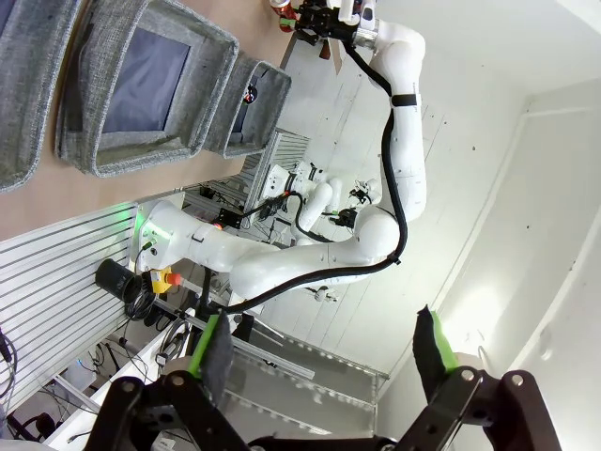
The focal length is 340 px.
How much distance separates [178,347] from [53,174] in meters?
0.949

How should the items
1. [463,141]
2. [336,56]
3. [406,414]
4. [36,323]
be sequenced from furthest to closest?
[463,141] > [406,414] > [336,56] > [36,323]

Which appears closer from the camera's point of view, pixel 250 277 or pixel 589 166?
pixel 250 277

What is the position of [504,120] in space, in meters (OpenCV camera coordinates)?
(2.053, -1.127, 2.956)

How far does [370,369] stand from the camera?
3.780 m

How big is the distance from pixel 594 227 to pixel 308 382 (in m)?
3.016

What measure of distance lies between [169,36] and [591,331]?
2066 mm

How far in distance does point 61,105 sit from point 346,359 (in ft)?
12.943

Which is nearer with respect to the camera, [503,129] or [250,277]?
[250,277]

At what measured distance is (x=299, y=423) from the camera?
288.5cm

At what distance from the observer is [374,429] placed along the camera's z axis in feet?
10.107

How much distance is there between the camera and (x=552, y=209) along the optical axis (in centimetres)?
203.1

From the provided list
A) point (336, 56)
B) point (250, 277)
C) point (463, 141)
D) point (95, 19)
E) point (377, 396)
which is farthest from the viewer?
point (377, 396)

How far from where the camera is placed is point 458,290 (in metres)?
3.114

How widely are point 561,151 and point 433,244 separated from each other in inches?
63.77

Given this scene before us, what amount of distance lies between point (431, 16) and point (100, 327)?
3.119 metres

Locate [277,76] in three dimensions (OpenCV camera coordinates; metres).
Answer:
(-0.072, -0.414, 0.852)

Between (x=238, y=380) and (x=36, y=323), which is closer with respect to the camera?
(x=36, y=323)

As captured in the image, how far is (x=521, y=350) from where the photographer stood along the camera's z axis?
1.757m

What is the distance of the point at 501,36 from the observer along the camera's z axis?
210.3 centimetres

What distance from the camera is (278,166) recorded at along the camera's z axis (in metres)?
1.947

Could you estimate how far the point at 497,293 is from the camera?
239.4 centimetres

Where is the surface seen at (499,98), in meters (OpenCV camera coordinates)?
(1.993, -1.356, 2.917)
